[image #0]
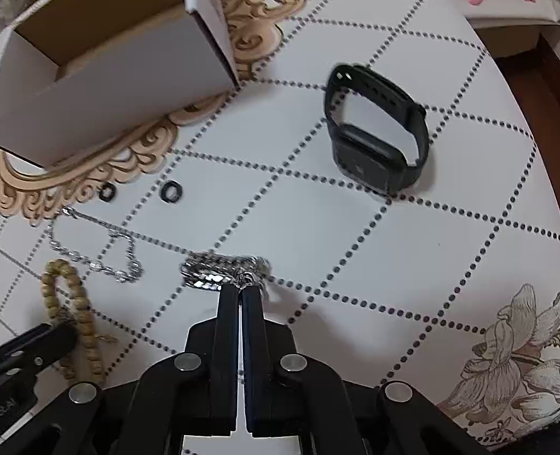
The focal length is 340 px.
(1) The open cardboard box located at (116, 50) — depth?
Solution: 139 millimeters
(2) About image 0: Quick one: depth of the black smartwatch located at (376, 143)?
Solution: 140 millimeters
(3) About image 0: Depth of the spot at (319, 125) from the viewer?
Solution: 183 millimeters
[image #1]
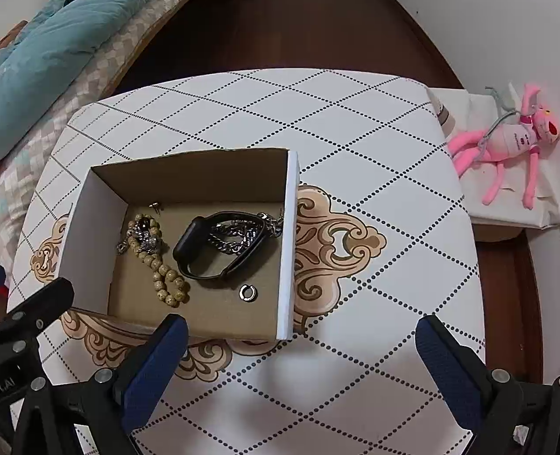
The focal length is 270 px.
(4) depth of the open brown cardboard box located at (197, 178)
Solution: 205 millimeters
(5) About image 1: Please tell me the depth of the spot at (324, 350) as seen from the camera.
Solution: 187 millimeters
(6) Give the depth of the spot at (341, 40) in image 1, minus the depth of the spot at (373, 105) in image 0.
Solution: 884 millimeters
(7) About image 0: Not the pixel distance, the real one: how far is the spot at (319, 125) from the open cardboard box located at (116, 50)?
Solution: 117 millimeters
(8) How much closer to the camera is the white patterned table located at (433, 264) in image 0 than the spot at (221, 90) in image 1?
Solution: 150 millimeters
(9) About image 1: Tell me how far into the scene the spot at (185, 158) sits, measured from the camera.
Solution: 183 millimeters
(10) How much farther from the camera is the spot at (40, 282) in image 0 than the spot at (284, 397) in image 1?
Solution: 27 millimeters
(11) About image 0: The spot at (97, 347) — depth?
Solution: 183 millimeters
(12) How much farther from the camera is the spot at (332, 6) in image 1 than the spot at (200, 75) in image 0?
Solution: 1076 millimeters
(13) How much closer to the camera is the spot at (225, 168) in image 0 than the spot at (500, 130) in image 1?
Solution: 291 millimeters
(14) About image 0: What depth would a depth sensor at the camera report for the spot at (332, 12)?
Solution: 198 millimeters
